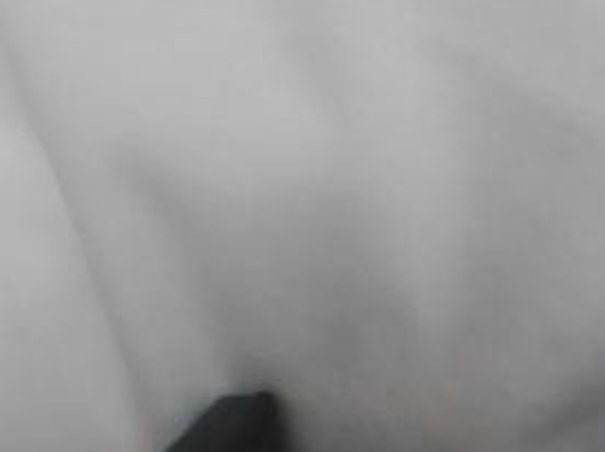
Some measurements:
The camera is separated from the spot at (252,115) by 5 inches.
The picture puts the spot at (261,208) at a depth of 5 inches.
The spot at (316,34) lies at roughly 5 inches from the camera.
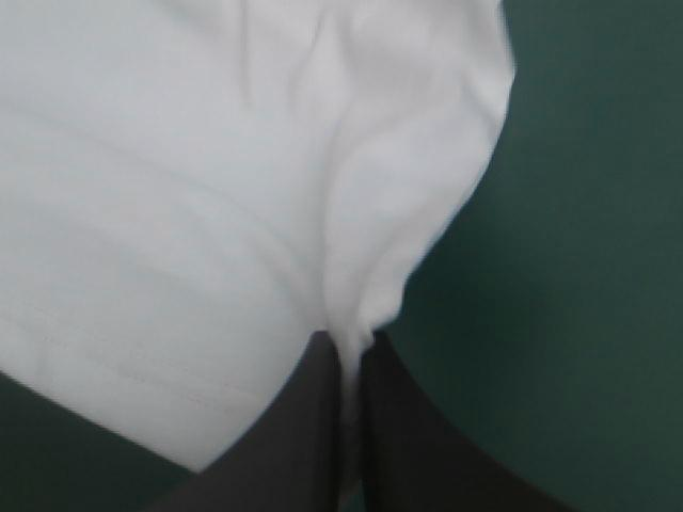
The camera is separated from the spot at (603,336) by 8 inches.
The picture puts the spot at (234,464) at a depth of 3 inches.
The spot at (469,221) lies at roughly 9 inches from the camera.
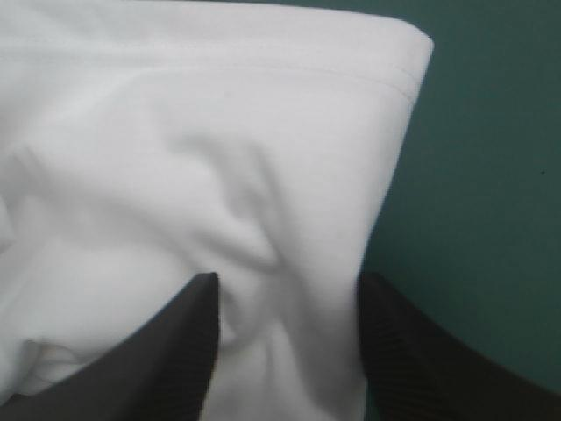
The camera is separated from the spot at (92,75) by 7 inches.
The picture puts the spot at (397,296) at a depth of 4 inches.
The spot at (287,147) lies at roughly 6 inches from the camera.
